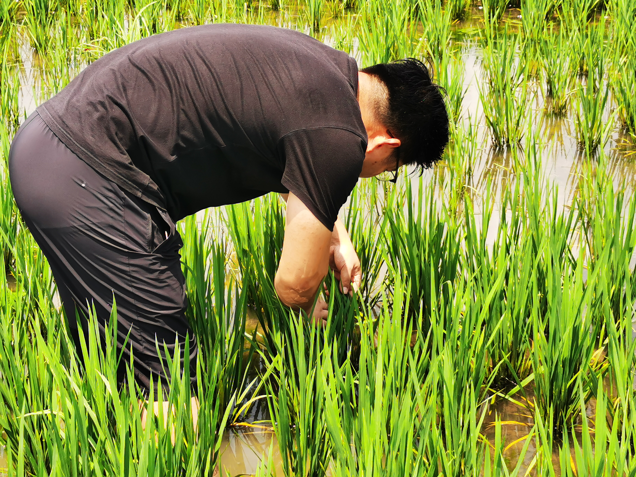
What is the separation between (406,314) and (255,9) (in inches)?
152

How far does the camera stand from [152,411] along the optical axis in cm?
116

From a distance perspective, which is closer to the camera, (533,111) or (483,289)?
(483,289)

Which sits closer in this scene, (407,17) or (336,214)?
(336,214)

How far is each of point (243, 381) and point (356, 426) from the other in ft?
1.72

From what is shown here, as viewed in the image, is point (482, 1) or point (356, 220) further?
point (482, 1)

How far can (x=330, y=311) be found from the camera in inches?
63.4

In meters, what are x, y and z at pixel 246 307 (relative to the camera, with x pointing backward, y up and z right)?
(-1.77, -0.20, -0.21)

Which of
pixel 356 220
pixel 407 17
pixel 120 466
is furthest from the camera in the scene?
pixel 407 17

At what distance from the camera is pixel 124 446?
3.67 ft

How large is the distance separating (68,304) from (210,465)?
20.4 inches

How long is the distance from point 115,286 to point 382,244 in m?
0.83

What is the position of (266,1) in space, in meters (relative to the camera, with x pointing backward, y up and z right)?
(-4.96, 1.92, -0.42)

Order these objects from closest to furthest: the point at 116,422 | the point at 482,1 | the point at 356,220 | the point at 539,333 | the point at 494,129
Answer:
the point at 116,422 → the point at 539,333 → the point at 356,220 → the point at 494,129 → the point at 482,1

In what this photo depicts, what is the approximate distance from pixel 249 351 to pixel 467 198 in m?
0.85

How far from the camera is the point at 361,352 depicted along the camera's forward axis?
133 cm

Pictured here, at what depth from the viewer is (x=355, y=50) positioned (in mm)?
4027

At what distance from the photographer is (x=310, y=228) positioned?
1360mm

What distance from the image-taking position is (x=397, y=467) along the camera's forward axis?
115cm

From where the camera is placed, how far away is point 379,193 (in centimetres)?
277

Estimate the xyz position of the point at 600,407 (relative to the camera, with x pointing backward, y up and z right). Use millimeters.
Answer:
(-1215, -333, 559)

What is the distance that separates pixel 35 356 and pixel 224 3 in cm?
288

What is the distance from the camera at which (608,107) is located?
3.22 metres
